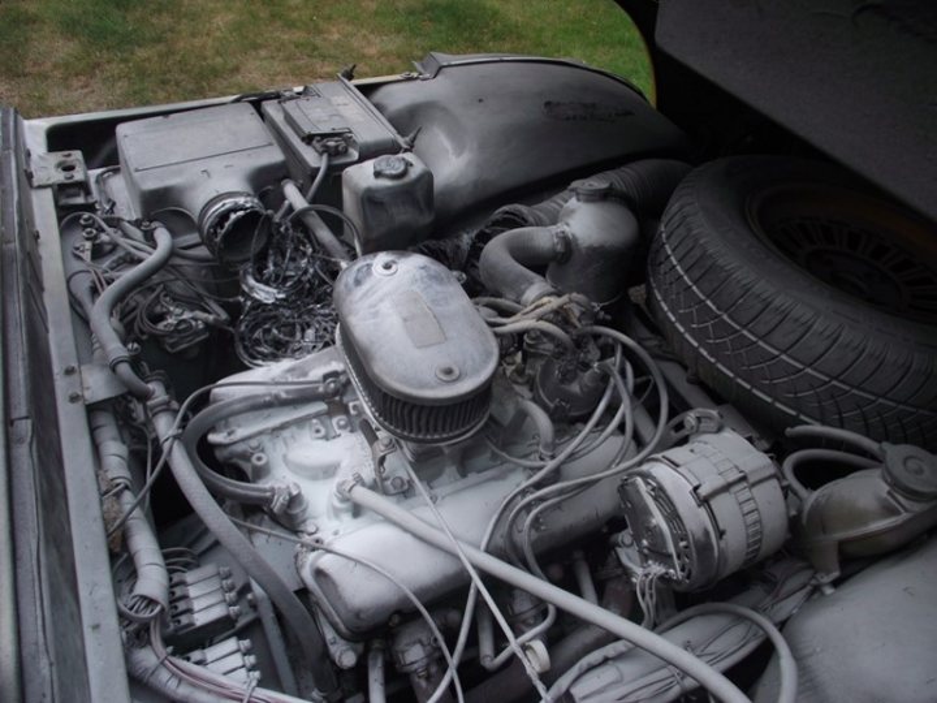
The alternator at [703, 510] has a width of 0.15 m.
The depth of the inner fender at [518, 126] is 1.74 m.
